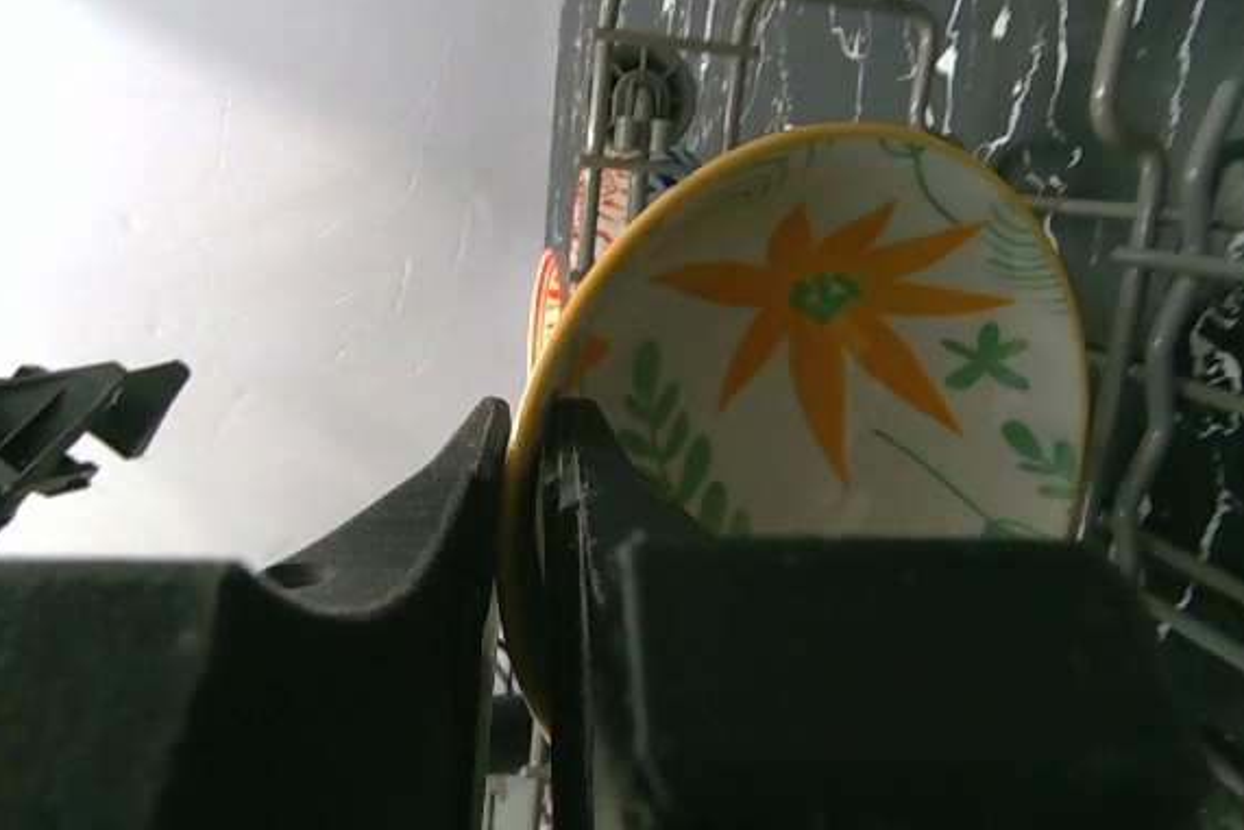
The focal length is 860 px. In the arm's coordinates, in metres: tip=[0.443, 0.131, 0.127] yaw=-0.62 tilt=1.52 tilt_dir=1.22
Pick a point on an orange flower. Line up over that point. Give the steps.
Orange flower: at (824, 297)
Where the gripper would land: (958, 434)
Offset right in the picture ≈ 0.009 m (measured in the arm's xy plane; from this camera angle, the point appears left of the landing spot)
Offset up in the picture ≈ 0.024 m
Picture right, in the arm's axes = (cos(yaw), sin(yaw)) = (cos(-0.62), sin(-0.62)) = (0.814, -0.581)
Picture up, in the arm's axes = (-sin(yaw), cos(yaw)) = (0.581, 0.814)
Move = offset right × picture right + offset up × picture up = 0.009 × (0.814, -0.581) + 0.024 × (0.581, 0.814) = (0.021, 0.014) m
Target = tip + move = (0.443, 0.131) + (0.021, 0.014) = (0.464, 0.145) m
Length of the move = √(0.021² + 0.014²) = 0.025 m
Lined up to begin with (within 0.02 m)? 0.025 ≥ 0.02, so no
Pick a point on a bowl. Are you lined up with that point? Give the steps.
Bowl: at (828, 340)
Where the gripper would land: (958, 434)
Offset right in the picture ≈ 0.002 m
Offset up in the picture ≈ 0.018 m
Picture right, in the arm's axes = (cos(yaw), sin(yaw)) = (cos(-0.62), sin(-0.62)) = (0.814, -0.581)
Picture up, in the arm's axes = (-sin(yaw), cos(yaw)) = (0.581, 0.814)
Move = offset right × picture right + offset up × picture up = 0.002 × (0.814, -0.581) + 0.018 × (0.581, 0.814) = (0.012, 0.013) m
Target = tip + move = (0.443, 0.131) + (0.012, 0.013) = (0.455, 0.144) m
Length of the move = √(0.012² + 0.013²) = 0.018 m
Lined up (within 0.02 m)? 0.018 < 0.02, so yes
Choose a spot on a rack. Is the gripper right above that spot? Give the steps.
Rack: at (1142, 367)
Where the gripper would land: (958, 434)
Offset right in the picture ≈ 0.017 m
Offset up in the picture ≈ 0.010 m
Picture right, in the arm's axes = (cos(yaw), sin(yaw)) = (cos(-0.62), sin(-0.62)) = (0.814, -0.581)
Picture up, in the arm's axes = (-sin(yaw), cos(yaw)) = (0.581, 0.814)
Move = offset right × picture right + offset up × picture up = 0.017 × (0.814, -0.581) + 0.010 × (0.581, 0.814) = (0.020, -0.002) m
Target = tip + move = (0.443, 0.131) + (0.020, -0.002) = (0.463, 0.129) m
Length of the move = √(0.020² + (-0.002)²) = 0.02010 m
Lined up (within 0.02 m)? 0.02010 ≥ 0.02, so no
